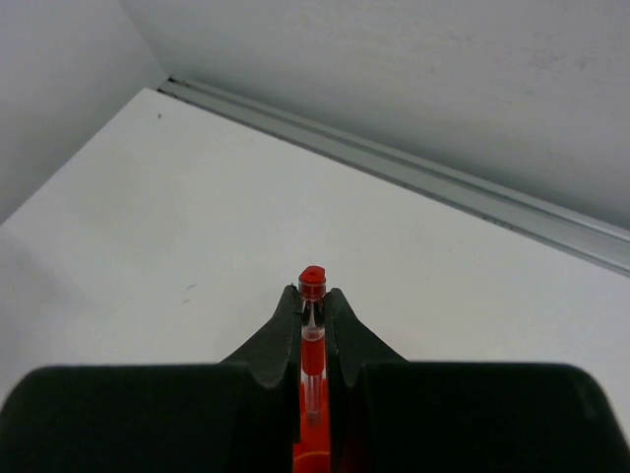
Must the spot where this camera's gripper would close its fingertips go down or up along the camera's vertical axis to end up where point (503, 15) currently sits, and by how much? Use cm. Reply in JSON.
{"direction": "up", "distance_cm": 19.6}

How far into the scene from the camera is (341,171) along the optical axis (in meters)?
0.46

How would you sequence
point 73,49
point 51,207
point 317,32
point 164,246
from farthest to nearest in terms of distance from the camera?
point 73,49 → point 51,207 → point 164,246 → point 317,32

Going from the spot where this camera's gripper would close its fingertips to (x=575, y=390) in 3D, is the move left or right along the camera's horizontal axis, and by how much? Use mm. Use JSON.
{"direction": "right", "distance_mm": 25}

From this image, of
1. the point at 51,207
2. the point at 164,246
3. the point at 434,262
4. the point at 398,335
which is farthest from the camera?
the point at 51,207

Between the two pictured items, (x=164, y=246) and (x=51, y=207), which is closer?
(x=164, y=246)

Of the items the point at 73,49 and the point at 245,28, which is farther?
the point at 73,49

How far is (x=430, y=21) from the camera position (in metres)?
0.34

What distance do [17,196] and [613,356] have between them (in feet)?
2.74

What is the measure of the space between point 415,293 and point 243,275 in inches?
7.17

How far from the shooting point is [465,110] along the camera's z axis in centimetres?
39.0

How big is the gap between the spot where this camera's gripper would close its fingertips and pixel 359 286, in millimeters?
238

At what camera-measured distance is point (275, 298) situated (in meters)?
0.40

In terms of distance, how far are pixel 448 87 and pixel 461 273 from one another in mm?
182

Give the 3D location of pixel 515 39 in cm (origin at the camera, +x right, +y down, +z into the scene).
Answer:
(15.4, -16.0, 30.5)

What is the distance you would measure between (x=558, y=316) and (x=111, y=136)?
0.64 metres

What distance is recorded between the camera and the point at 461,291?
35.7cm

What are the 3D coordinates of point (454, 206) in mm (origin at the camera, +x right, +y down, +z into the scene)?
(142, -38, 417)

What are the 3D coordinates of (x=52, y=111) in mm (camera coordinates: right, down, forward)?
(-447, -215, 635)

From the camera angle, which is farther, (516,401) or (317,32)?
(317,32)

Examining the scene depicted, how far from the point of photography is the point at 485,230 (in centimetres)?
38.1

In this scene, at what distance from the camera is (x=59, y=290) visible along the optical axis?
18.55 inches

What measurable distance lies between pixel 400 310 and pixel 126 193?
15.83 inches

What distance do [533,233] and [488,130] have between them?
11.2cm

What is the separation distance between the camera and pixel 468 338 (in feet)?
1.10

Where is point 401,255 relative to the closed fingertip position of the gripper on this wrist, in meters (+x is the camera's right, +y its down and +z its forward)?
(0.082, -0.007, 0.240)

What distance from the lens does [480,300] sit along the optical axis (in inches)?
13.73
